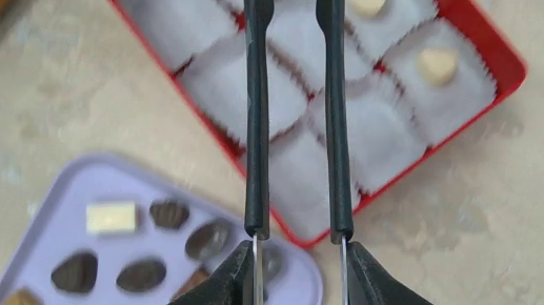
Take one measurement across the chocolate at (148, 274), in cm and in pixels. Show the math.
Real size ≈ 3.6 cm
Edge pixels: (117, 283), (166, 269)
Apparent size = √((166 - 117)² + (283 - 269)²) = 51 px
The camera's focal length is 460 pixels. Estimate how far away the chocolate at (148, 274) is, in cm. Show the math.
Distance = focal length × real size / apparent size = 460 × 3.6 / 51 = 32.5 cm
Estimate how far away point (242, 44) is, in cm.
35.1
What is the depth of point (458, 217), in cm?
35.8
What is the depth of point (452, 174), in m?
0.361
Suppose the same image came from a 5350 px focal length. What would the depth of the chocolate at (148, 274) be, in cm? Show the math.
Distance = focal length × real size / apparent size = 5350 × 3.6 / 51 = 377.6 cm
